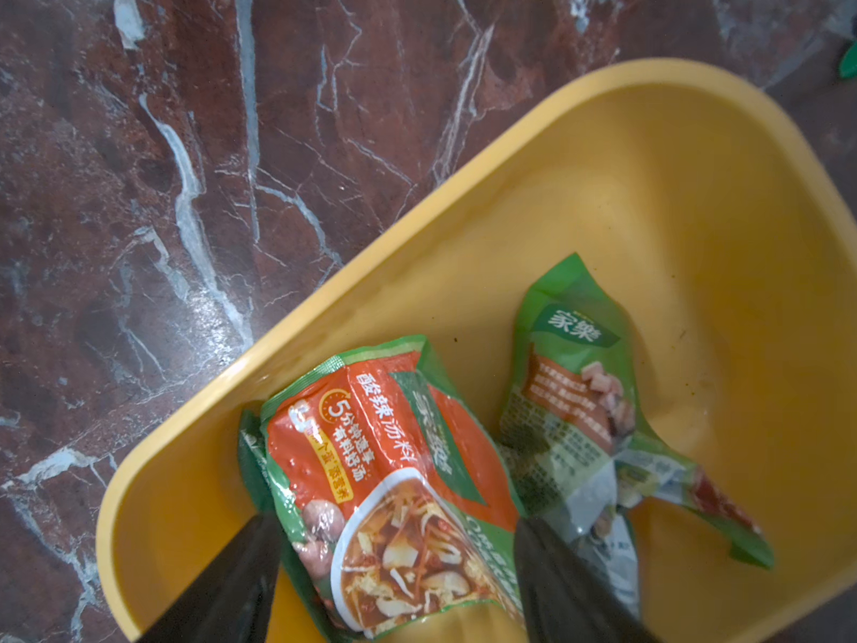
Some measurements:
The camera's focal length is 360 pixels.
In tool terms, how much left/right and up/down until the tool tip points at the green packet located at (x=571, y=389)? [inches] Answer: Approximately 2.4 in to the right and 0.4 in up.
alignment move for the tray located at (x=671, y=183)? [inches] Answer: Move the gripper 3.6 in to the right and 2.9 in up.
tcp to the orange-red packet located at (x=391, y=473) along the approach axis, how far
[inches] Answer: Still 2.0 in.
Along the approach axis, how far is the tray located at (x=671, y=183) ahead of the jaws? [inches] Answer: The tray located at (x=671, y=183): 2.6 in.
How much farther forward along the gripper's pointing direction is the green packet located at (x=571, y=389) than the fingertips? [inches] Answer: 1.7 in from the fingertips.
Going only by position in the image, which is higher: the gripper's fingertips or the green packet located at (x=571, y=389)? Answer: In the image, the green packet located at (x=571, y=389) appears higher than the gripper's fingertips.
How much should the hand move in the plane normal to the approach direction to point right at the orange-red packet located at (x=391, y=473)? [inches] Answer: To line the gripper up with the orange-red packet located at (x=391, y=473) in its own frame, it should move 0.1 in to the left and 1.5 in down.
